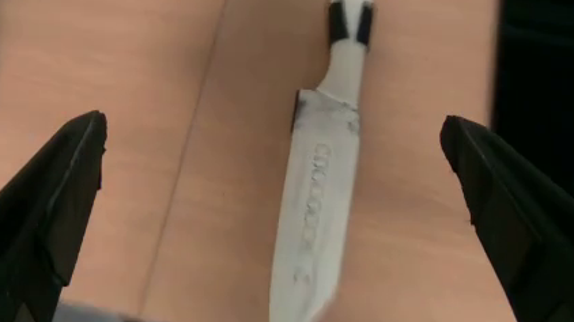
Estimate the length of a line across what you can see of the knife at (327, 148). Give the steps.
Real span ≈ 4.4 cm
Edge pixels: (291, 143), (358, 154)
Apparent span = sqrt((358 - 291)^2 + (154 - 143)^2) = 68 px
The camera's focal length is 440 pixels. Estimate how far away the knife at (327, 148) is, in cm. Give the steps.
Depth = focal length * real span / apparent span = 440 * 4.4 / 68 = 28.5 cm
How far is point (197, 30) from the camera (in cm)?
33.1
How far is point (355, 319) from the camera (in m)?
0.272
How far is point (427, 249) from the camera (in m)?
0.283
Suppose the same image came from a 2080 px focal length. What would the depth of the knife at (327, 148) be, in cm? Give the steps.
Depth = focal length * real span / apparent span = 2080 * 4.4 / 68 = 134.6 cm
